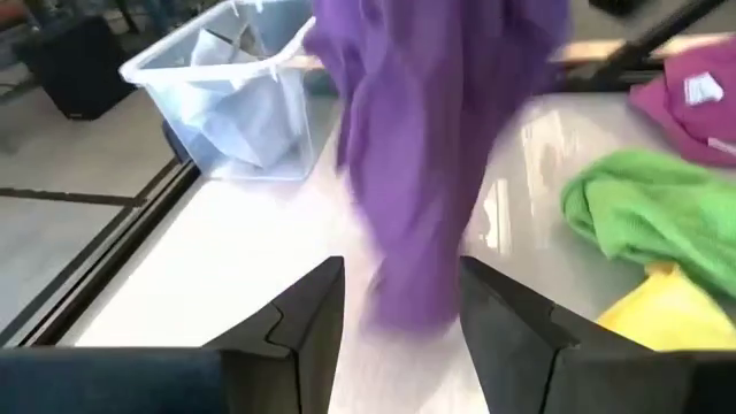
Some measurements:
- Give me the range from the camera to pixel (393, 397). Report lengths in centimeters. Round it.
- 25 centimeters
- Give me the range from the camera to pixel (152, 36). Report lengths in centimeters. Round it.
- 365 centimeters
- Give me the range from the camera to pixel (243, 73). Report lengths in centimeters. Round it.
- 33 centimeters
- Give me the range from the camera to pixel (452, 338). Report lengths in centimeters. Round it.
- 28 centimeters
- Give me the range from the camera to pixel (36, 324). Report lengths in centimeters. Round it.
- 32 centimeters
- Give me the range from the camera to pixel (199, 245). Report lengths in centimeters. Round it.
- 39 centimeters
